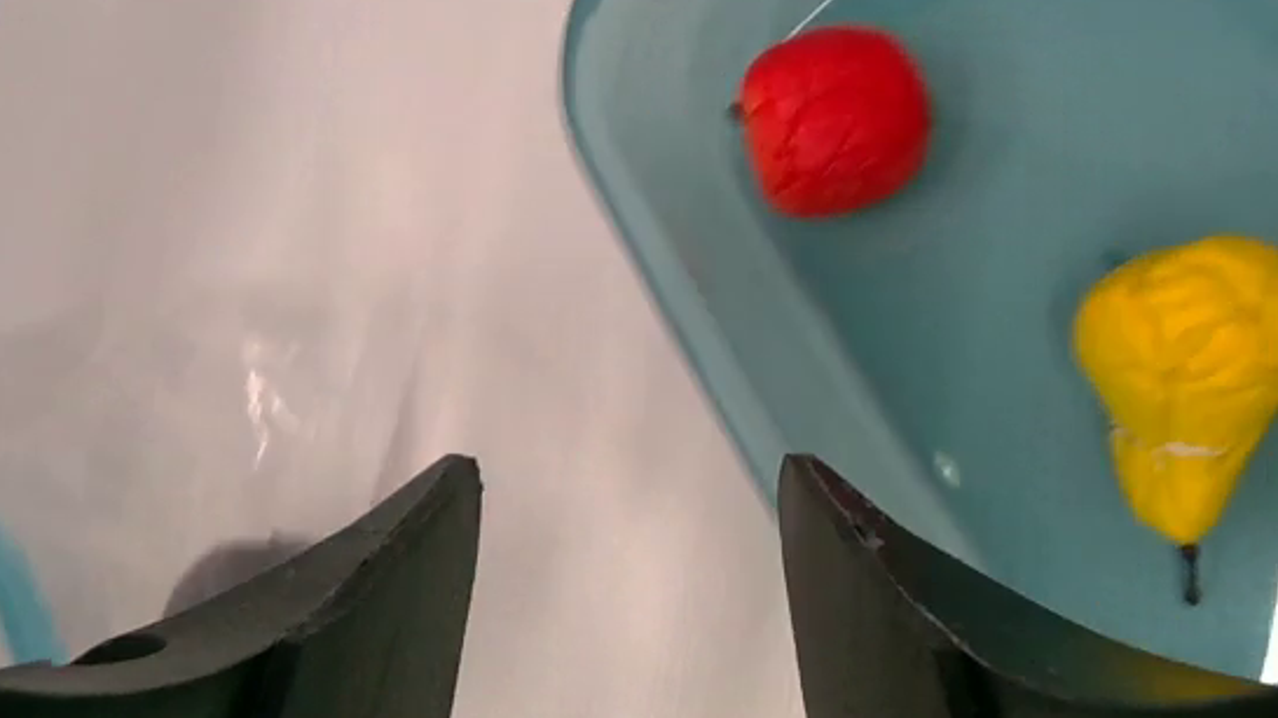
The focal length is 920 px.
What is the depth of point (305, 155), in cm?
48.6
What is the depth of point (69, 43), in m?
0.598
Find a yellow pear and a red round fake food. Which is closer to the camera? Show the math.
Yellow pear: at (1199, 337), depth ≈ 24.2 cm
Red round fake food: at (834, 111), depth ≈ 29.9 cm
Compare the depths: 24.2 < 29.9
Closer: yellow pear
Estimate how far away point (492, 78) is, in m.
0.441
